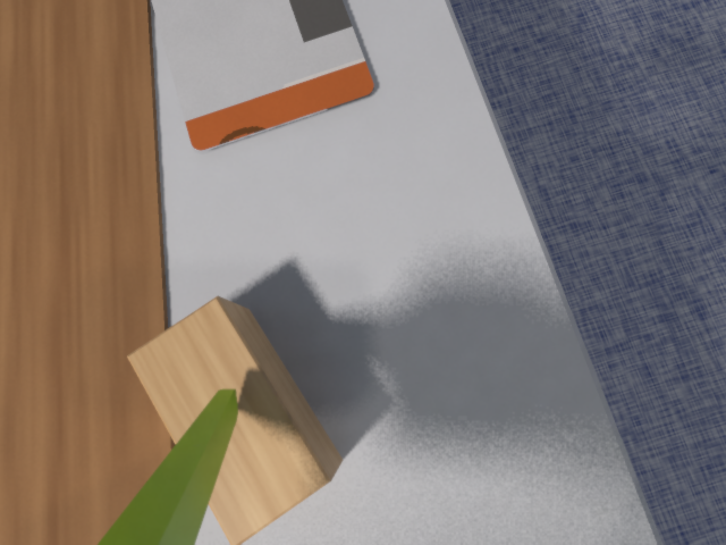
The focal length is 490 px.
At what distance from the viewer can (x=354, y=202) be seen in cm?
13.5

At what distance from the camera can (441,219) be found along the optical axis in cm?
13.3

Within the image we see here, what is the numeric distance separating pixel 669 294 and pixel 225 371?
2.797ft

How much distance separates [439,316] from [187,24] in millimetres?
113

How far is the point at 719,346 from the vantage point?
0.763 meters

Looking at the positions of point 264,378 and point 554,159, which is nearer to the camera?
point 264,378

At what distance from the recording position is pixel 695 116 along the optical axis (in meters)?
0.838

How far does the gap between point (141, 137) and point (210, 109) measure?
0.021 m

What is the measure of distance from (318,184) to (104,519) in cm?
10.0

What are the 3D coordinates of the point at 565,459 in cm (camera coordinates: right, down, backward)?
(4.9, 4.5, -11.9)

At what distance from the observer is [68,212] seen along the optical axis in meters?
0.138

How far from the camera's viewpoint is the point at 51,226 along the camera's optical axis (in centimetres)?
13.7

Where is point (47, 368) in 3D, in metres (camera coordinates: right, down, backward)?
(-0.083, 0.025, -0.129)

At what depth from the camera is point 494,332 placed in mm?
126

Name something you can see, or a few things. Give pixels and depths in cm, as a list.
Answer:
- block (267, 422): 10.1 cm

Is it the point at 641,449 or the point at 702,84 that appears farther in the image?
the point at 702,84

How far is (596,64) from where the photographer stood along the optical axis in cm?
86.8

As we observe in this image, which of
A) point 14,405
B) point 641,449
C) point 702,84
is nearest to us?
point 14,405
